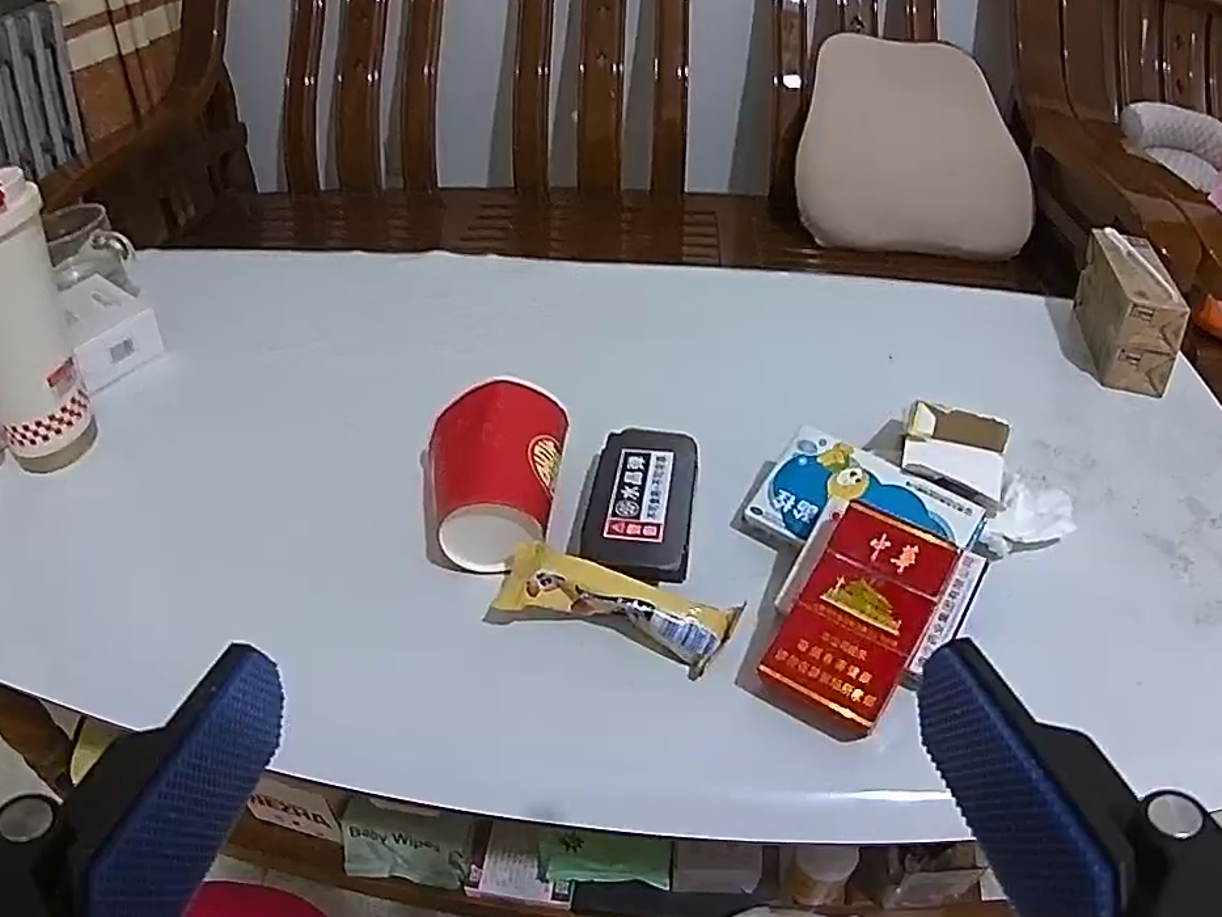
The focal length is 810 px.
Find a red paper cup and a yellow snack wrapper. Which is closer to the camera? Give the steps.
Red paper cup: at (499, 436), depth ≈ 39.1 cm
Yellow snack wrapper: at (542, 579), depth ≈ 34.6 cm
Depths: 34.6 < 39.1
Closer: yellow snack wrapper
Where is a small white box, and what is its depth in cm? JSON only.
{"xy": [114, 330], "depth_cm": 52.0}
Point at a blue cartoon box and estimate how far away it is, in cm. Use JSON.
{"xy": [819, 472], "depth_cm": 39.6}
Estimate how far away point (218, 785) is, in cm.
8.8
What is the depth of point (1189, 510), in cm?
40.6
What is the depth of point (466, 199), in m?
1.418
